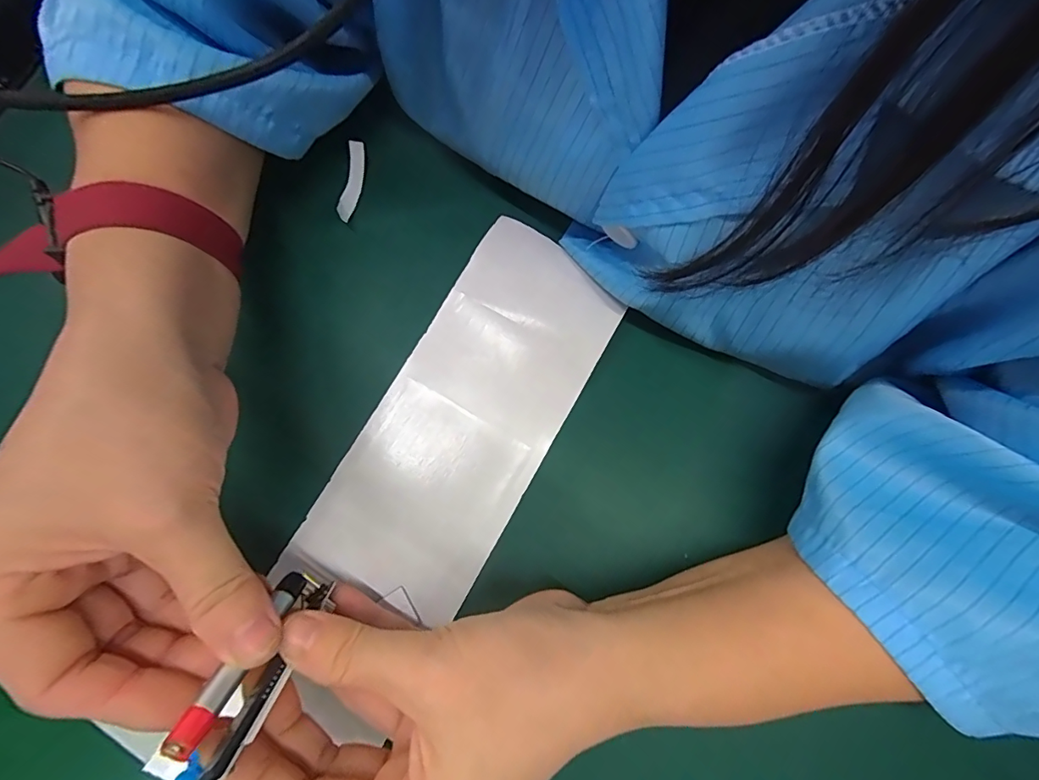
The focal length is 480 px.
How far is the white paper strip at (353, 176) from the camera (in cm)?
25.1
